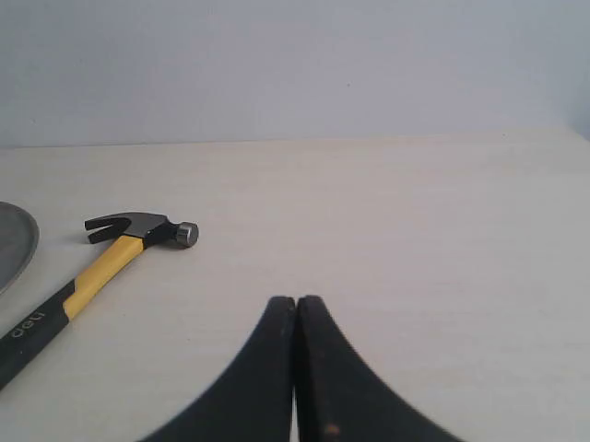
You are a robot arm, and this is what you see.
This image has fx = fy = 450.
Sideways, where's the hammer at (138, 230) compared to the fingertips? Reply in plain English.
14.9 cm left to line up with the hammer at (138, 230).
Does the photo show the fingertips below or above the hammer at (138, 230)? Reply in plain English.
In the photo, the fingertips are below the hammer at (138, 230).
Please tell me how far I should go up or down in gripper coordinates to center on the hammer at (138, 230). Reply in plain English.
The up/down offset of the hammer at (138, 230) from the tool axis, in the gripper's frame, is 11.0 cm down.
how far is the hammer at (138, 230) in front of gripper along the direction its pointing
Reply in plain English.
The hammer at (138, 230) is 31.3 cm ahead.
